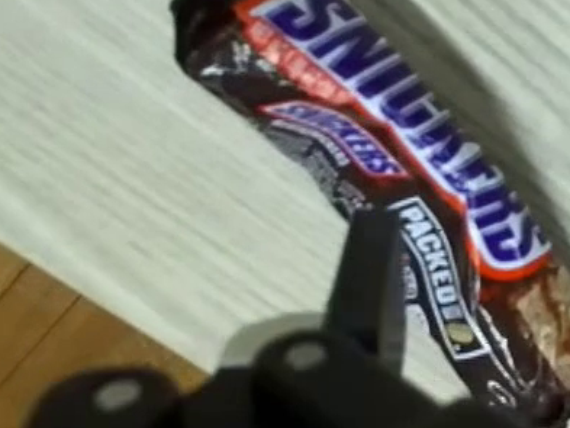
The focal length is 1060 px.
1. Does the spot at (312,382) lie beyond 20 cm of the camera?
no
2. Find out if the spot at (319,118) is farther than 10 cm from the camera
yes
3. Can you tell how far the spot at (354,100) is from the camera? I need it in cm.
20 cm
